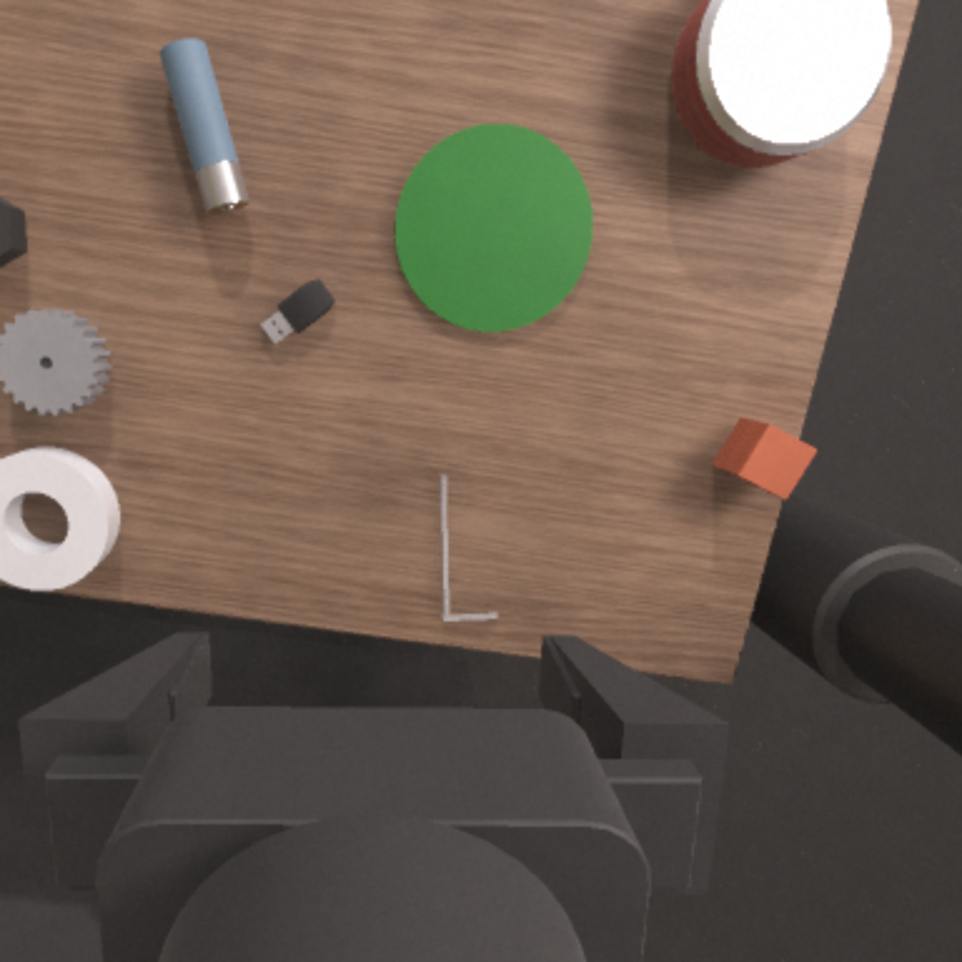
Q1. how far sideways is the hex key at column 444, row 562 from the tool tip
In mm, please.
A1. It comes to 36 millimetres right.

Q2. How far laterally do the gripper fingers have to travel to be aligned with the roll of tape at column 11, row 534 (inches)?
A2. That's 7.2 inches left.

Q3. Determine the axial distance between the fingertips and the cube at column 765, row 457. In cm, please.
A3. Approximately 19.3 centimetres.

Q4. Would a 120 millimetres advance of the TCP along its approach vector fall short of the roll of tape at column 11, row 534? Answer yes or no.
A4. yes

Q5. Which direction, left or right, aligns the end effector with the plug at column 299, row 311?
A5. It's left for the plug at column 299, row 311.

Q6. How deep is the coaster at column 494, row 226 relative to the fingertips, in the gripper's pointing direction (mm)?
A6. The coaster at column 494, row 226: 216 millimetres.

